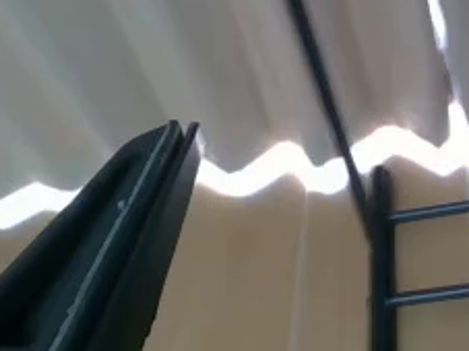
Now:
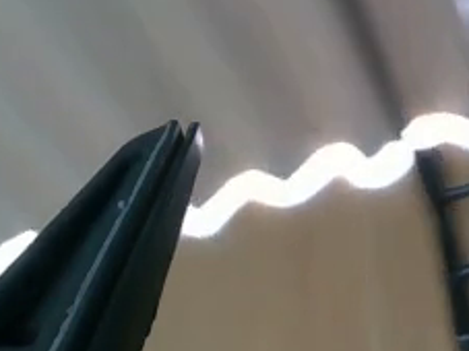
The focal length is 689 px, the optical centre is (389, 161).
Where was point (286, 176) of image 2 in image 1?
[235, 170]
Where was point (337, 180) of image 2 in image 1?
[287, 177]
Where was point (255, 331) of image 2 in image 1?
[177, 331]
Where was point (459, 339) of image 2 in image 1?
out of view
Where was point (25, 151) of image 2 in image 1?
out of view
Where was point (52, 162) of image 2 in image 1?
out of view
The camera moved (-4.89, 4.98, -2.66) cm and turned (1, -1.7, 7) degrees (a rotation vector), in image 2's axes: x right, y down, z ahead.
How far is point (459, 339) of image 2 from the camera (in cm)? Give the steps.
Match in image 1: out of view, so can't triangulate
Depth by eye ≈ 93.9 cm
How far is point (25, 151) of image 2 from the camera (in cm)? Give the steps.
Match in image 1: out of view, so can't triangulate
Depth by eye ≈ 124.8 cm
